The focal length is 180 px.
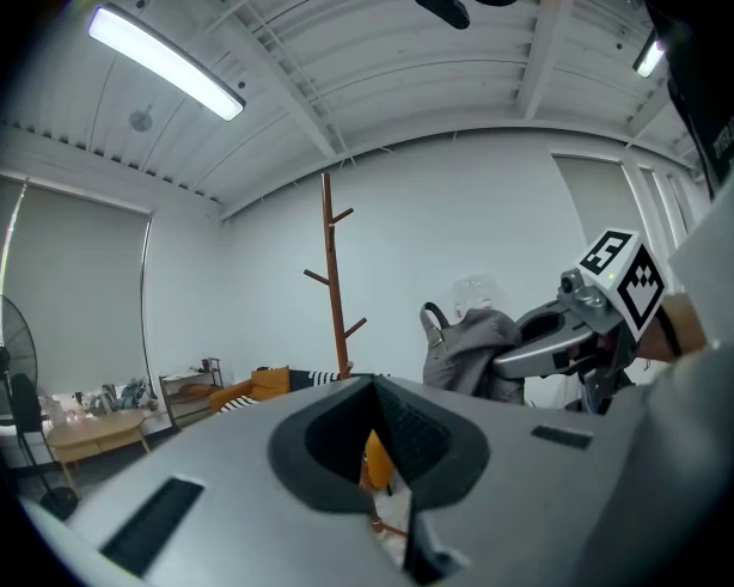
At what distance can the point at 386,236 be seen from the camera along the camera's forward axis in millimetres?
1459

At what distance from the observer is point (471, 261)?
4.021 ft

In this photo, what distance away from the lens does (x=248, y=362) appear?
1.933 metres

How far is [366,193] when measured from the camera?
1.539 metres

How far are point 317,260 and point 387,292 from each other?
75.4cm

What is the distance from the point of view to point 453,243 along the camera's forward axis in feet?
4.186

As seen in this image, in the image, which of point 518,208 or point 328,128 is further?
point 328,128

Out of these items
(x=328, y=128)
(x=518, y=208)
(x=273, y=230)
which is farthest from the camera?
(x=273, y=230)

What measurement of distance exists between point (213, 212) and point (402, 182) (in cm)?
251.1

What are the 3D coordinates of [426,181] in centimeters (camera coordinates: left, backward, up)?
(-50.9, -136.3, 97.6)

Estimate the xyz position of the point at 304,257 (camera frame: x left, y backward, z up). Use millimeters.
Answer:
(627, -1729, 358)

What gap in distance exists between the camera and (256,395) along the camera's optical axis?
5.058 feet

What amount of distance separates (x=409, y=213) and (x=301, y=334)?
58.58 inches

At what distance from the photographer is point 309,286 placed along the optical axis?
169.0 centimetres

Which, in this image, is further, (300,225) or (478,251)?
(300,225)

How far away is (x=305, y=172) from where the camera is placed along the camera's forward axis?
1651 millimetres

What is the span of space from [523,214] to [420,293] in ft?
3.530

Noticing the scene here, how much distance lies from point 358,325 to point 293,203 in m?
1.857

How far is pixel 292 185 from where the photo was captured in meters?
1.853

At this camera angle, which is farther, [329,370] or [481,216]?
[329,370]

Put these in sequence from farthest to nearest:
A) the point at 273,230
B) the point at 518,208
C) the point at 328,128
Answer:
1. the point at 273,230
2. the point at 328,128
3. the point at 518,208

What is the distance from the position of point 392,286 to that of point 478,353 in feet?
4.164

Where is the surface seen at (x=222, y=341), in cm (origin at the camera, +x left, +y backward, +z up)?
(190.5, -199.0, -63.8)
